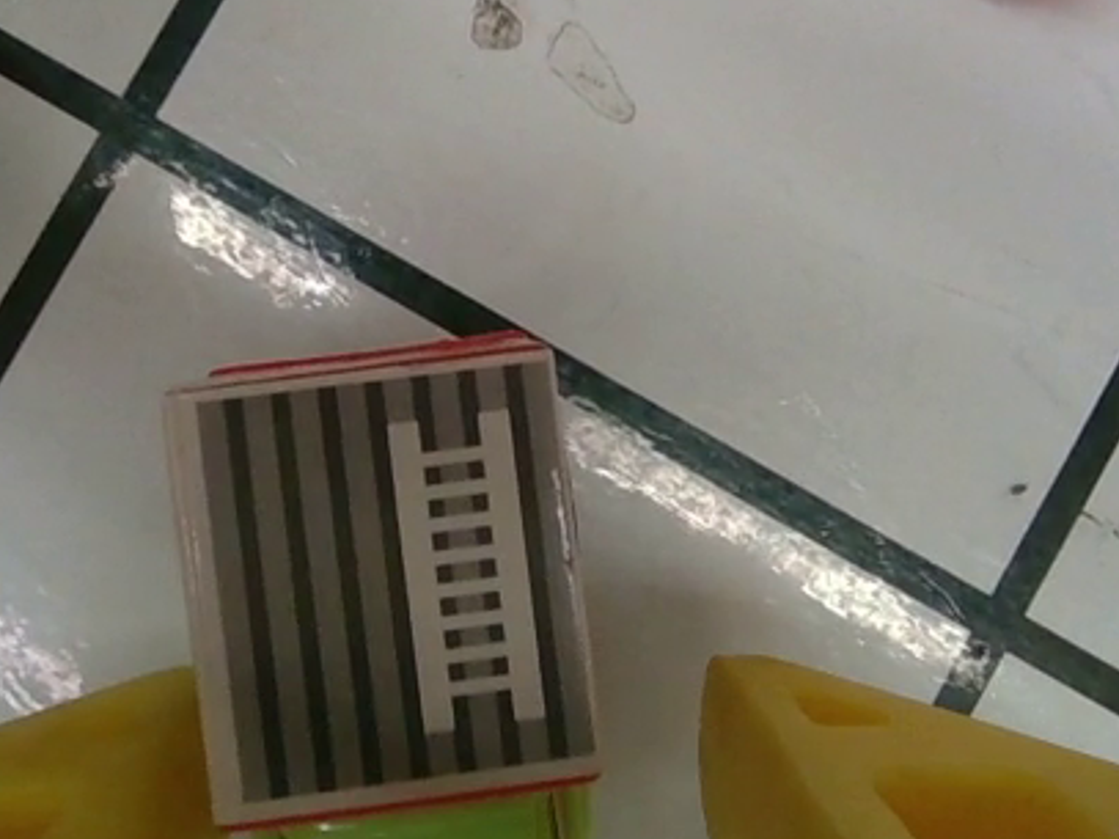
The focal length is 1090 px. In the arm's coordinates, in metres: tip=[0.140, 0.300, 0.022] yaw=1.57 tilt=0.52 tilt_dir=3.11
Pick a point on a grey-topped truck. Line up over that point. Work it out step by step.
Grey-topped truck: pixel (383, 587)
Where the gripper would land: (466, 720)
Gap right in the picture ≈ -0.006 m
Gap up in the picture ≈ 0.016 m
Picture right, in the arm's axes = (cos(yaw), sin(yaw)) = (cos(1.57), sin(1.57)) = (0.001, 1.000)
Picture up, in the arm's axes = (-sin(yaw), cos(yaw)) = (-1.000, 0.001)
Move = gap right × picture right + gap up × picture up = -0.006 × (0.001, 1.000) + 0.016 × (-1.000, 0.001) = (-0.016, -0.006) m
Goal = tip + move = (0.140, 0.300) + (-0.016, -0.006) = (0.124, 0.294) m
Length of the move = √((-0.016)² + (-0.006)²) = 0.017 m
Lined up before the move (within 0.02 m)? 0.017 < 0.02, so yes
